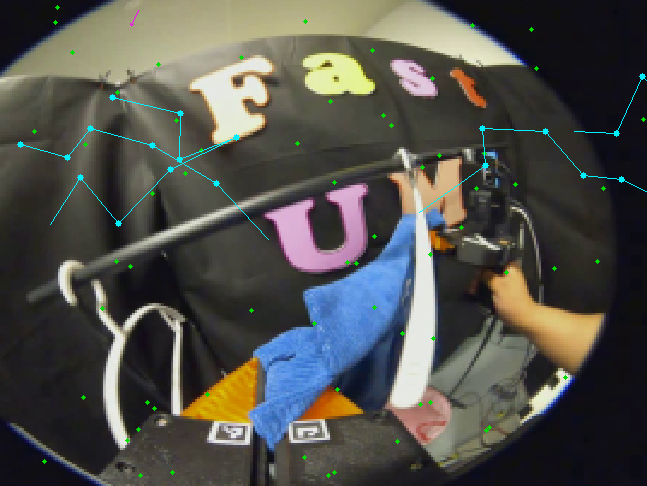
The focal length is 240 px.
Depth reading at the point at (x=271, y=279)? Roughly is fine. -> 0.67 metres.
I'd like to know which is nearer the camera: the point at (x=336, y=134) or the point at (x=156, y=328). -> The point at (x=156, y=328).
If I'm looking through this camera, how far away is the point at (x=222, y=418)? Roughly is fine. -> 0.06 metres.
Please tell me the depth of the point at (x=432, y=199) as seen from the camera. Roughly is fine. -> 0.73 metres.
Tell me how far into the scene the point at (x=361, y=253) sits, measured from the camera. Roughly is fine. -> 0.73 metres.
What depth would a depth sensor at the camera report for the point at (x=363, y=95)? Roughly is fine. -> 0.59 metres.
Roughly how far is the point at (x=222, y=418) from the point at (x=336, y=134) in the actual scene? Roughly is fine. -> 0.70 metres.
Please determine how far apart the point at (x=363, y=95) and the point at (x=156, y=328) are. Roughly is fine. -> 0.95 metres.
